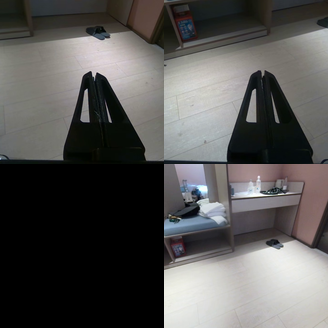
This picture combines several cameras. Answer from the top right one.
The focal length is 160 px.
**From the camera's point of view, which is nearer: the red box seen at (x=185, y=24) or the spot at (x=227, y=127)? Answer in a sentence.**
In the depth comparison of the red box seen at (x=185, y=24) and the spot at (x=227, y=127), the closer one is the spot at (x=227, y=127).

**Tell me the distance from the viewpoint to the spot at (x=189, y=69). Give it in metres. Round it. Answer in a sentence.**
Seen from the camera, the spot at (x=189, y=69) lies at a depth of 1.19 m.

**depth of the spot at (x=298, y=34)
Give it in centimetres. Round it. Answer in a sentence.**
Seen from the camera, the spot at (x=298, y=34) lies at a depth of 153 cm.

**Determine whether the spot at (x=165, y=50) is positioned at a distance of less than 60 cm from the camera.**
No.

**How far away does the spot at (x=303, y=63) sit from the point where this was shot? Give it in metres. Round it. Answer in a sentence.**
The camera is separated from the spot at (x=303, y=63) by 1.20 m.

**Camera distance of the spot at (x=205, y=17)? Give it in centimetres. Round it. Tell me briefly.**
The spot at (x=205, y=17) sits 166 cm from the camera.

